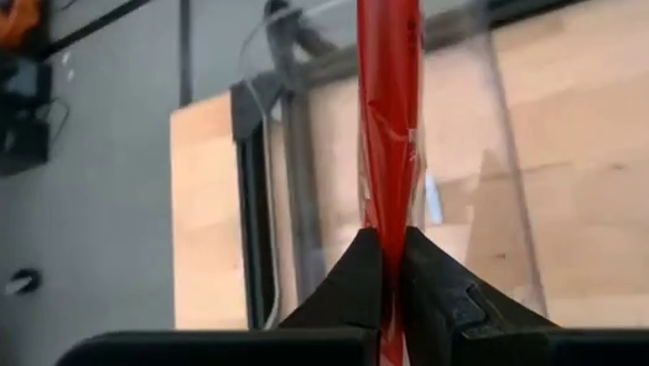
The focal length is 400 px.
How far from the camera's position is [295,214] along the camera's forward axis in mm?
368

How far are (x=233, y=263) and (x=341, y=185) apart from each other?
14.1cm

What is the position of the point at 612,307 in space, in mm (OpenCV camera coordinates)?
(188, 81, 249)

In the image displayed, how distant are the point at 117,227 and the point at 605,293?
5.957 ft

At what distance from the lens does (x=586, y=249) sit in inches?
10.22

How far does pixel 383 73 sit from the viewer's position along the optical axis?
9.0 cm

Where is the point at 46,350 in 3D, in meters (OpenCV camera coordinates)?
(-1.231, 0.742, 1.858)

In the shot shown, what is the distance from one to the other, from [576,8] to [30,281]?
2.408m

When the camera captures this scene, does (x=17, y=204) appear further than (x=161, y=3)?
Yes

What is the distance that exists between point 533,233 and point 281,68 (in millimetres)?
256

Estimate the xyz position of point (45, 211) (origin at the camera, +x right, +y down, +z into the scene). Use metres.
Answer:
(-1.340, 0.136, 2.006)

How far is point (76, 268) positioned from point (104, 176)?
42.2 cm

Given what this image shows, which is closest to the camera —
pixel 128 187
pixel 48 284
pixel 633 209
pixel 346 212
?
pixel 633 209

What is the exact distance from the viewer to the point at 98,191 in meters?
1.823

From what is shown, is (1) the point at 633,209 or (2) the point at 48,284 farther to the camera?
(2) the point at 48,284

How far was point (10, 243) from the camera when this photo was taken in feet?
6.964

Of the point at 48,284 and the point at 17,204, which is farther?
the point at 17,204

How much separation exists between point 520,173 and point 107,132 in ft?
6.352

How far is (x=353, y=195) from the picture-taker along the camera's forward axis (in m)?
0.349

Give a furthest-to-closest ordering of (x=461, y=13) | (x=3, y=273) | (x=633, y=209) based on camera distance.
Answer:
(x=3, y=273), (x=461, y=13), (x=633, y=209)

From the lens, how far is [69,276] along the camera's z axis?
1845 millimetres

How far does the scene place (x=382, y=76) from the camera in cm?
9.0

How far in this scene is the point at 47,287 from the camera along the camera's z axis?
1917 mm
